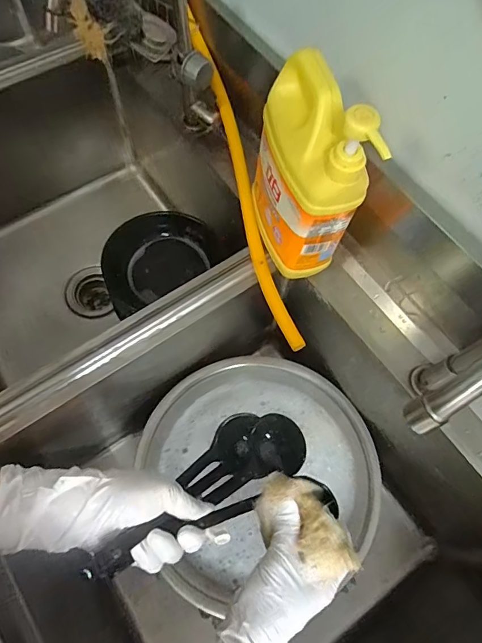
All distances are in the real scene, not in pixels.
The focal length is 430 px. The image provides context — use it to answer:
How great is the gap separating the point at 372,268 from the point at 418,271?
0.058 meters

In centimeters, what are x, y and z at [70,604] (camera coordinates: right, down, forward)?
(-22.8, 37.8, 57.2)

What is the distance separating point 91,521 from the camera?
33.6cm

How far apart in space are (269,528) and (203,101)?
552 mm

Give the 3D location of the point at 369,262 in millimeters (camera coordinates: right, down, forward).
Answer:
(171, -78, 569)

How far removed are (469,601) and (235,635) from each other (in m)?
0.389

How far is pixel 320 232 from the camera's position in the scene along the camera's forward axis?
1.464 feet

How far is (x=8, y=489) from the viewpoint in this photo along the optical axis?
0.322m

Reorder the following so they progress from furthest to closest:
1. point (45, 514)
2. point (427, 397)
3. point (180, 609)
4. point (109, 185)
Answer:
point (109, 185) → point (180, 609) → point (45, 514) → point (427, 397)

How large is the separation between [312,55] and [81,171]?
0.715m

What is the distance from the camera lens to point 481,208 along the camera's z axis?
437mm

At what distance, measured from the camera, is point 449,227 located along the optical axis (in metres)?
0.492

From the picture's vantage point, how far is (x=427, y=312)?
52.3 cm

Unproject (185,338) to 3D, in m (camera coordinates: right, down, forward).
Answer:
(-0.073, 0.022, 0.563)

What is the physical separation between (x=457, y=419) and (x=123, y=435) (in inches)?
20.03

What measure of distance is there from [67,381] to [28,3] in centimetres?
104.6

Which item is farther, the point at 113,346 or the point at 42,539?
the point at 113,346

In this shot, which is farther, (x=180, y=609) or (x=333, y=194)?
(x=180, y=609)

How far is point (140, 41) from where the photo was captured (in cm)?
57.6

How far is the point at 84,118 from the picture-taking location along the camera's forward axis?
2.725 ft

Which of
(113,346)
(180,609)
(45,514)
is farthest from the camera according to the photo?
(180,609)

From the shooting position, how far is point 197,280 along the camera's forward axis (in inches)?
21.69

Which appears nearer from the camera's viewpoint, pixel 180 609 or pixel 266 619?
pixel 266 619
